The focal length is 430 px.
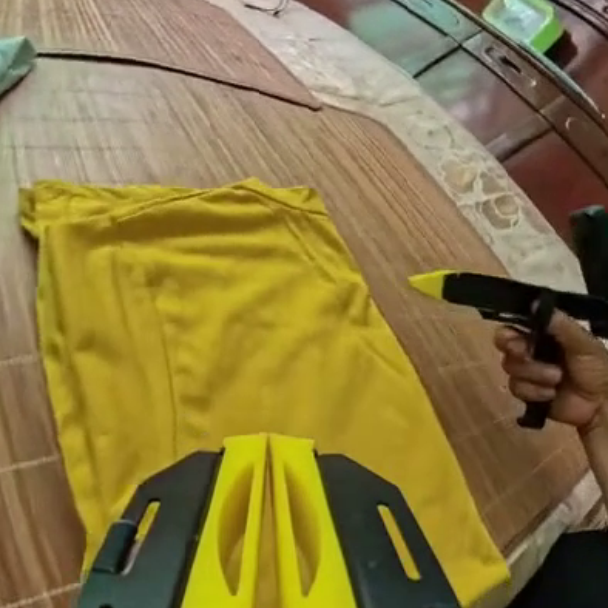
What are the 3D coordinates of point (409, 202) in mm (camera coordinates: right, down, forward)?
(181, -181, 761)

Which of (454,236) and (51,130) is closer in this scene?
(51,130)

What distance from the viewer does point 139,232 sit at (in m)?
0.348

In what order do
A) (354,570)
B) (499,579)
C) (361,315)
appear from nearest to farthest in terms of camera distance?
(354,570) < (499,579) < (361,315)

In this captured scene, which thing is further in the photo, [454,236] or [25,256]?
[454,236]

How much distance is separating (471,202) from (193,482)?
946mm

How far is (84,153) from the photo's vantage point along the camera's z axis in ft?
1.403

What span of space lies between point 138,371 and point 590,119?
1146 mm

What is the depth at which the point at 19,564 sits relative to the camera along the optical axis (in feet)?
0.543

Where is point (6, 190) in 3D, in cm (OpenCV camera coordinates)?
(-26.1, -12.2, 34.5)

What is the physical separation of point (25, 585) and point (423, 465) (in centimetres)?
30.3

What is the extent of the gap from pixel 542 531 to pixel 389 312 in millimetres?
301

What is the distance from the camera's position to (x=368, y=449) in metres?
0.319

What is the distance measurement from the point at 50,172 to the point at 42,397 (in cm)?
25.4

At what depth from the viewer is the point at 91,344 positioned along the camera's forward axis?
251 millimetres

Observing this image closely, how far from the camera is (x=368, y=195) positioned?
2.243 feet

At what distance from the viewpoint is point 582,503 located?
1.629 feet

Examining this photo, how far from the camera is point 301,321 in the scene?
0.374 m

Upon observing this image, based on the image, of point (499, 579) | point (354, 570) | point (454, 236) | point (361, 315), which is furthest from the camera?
point (454, 236)

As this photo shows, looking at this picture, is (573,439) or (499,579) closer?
(499,579)

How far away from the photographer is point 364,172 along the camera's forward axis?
0.748 meters

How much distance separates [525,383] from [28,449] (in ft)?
1.217

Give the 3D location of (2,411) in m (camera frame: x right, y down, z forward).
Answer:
(-0.183, 0.053, 0.219)
